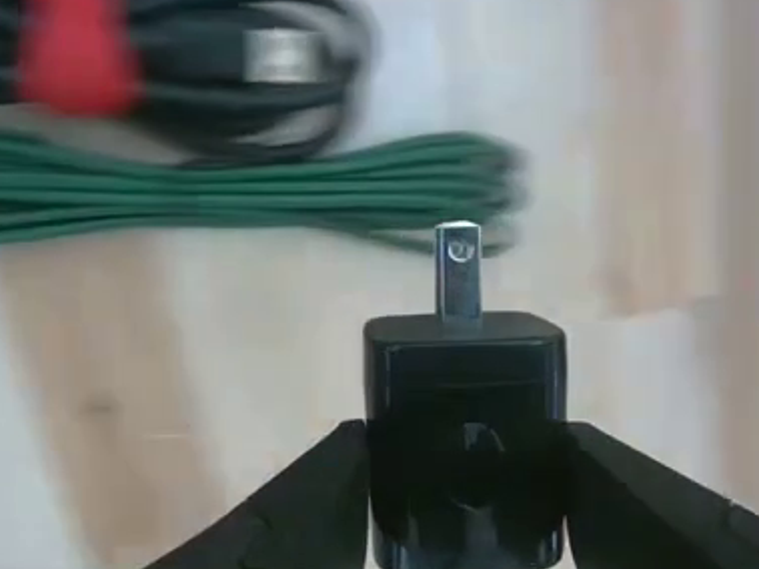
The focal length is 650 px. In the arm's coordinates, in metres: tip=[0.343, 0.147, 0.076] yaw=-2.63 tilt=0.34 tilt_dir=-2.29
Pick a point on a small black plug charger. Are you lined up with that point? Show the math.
Small black plug charger: pixel (461, 441)
Spot straight below the gripper: (468, 446)
Gap right in the picture ~ -0.006 m
Gap up in the picture ~ 0.006 m
Picture right, in the arm's axes = (cos(yaw), sin(yaw)) = (cos(-2.63), sin(-2.63)) = (-0.872, -0.490)
Picture up, in the arm's axes = (-sin(yaw), cos(yaw)) = (0.490, -0.872)
Move = gap right * picture right + gap up * picture up = -0.006 * (-0.872, -0.490) + 0.006 * (0.490, -0.872) = (0.008, -0.002) m
Goal = tip + move = (0.343, 0.147) + (0.008, -0.002) = (0.351, 0.145) m
Length of the move = sqrt(0.008**2 + (-0.002)**2) = 0.008 m
Lined up (within 0.02 m)? 0.008 < 0.02, so yes
